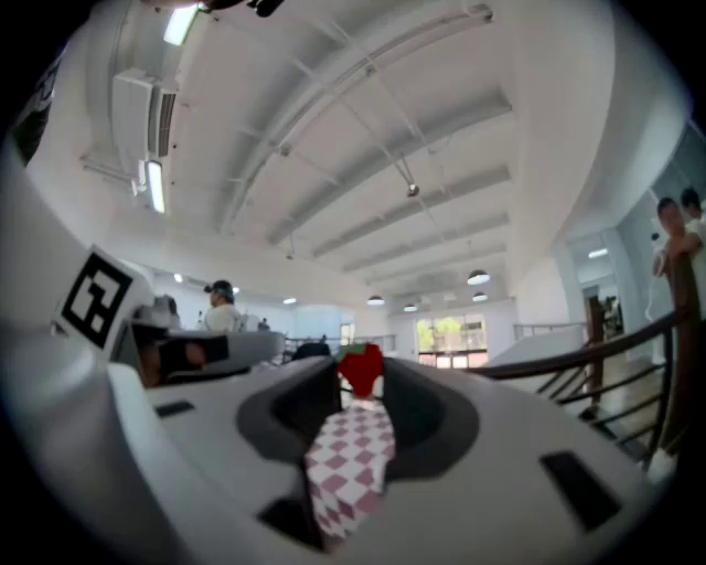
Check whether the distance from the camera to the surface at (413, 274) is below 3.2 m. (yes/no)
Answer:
No
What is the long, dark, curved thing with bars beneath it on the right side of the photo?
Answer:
It is a handrail on a railing.
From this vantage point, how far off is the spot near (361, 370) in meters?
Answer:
Approx. 0.10 m
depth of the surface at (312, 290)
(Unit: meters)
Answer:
Approx. 5.35 m
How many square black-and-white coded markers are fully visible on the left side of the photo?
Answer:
One
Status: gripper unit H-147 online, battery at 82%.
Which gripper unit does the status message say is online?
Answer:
The gripper unit online is H-147.
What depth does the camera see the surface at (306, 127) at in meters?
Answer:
Approx. 1.67 m
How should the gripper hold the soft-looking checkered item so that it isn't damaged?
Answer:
Gently, with light pressure
